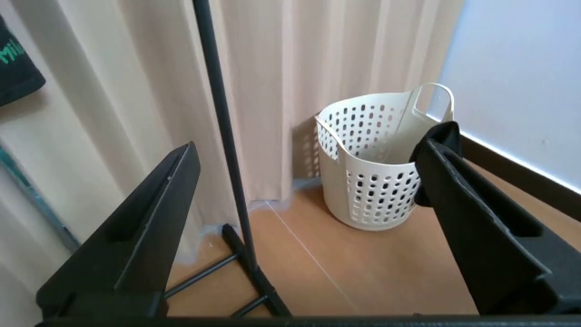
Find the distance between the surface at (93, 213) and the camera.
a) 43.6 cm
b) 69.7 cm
b
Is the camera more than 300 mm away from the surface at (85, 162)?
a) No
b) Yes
b
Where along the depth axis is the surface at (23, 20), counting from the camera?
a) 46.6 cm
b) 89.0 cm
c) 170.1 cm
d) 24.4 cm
a
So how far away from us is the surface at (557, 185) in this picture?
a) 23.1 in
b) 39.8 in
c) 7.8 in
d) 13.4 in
b
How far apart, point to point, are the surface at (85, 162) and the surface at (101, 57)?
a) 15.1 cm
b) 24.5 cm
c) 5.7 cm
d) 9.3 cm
b
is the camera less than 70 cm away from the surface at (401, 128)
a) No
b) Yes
a
